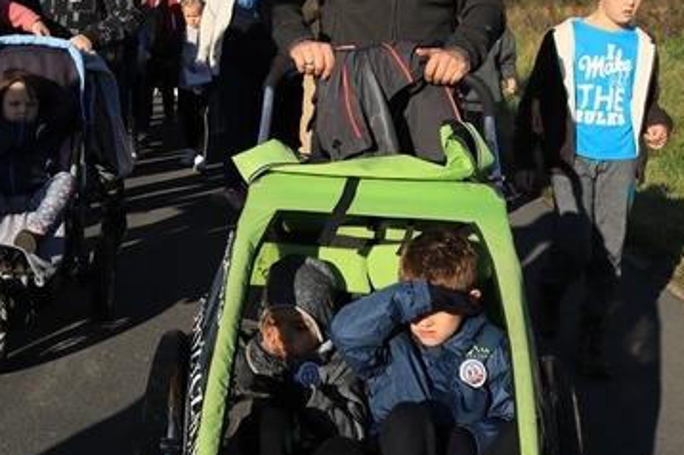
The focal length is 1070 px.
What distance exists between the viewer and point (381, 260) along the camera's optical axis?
4231 mm

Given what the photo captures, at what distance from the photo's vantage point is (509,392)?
11.1ft

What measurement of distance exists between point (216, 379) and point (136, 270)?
157 inches

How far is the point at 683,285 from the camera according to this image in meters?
7.08

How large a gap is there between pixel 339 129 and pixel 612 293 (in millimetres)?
2000

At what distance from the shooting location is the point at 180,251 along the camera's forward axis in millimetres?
7270

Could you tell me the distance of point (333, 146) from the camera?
4009mm

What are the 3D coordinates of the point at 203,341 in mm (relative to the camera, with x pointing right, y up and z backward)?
(-437, -357, -3360)

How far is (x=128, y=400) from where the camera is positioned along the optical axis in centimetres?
465

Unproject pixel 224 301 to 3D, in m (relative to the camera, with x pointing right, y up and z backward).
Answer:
(-0.34, -0.21, -3.11)

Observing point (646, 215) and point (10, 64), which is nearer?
point (10, 64)

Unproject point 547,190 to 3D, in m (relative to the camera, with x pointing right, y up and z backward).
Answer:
(1.88, 0.35, -9.93)

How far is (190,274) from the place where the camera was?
6710 mm

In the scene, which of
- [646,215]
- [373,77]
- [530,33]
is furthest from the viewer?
[530,33]

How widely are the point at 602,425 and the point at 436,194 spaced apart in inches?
74.7

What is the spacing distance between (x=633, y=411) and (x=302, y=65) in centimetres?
226

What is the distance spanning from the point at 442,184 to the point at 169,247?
4282 mm

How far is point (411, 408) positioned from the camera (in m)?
3.12

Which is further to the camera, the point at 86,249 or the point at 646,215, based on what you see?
the point at 646,215

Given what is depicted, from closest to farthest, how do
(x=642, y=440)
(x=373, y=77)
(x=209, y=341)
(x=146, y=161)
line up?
(x=209, y=341)
(x=373, y=77)
(x=642, y=440)
(x=146, y=161)

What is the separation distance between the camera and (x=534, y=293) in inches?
262

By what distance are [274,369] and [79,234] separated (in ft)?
7.16

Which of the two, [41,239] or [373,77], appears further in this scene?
[41,239]
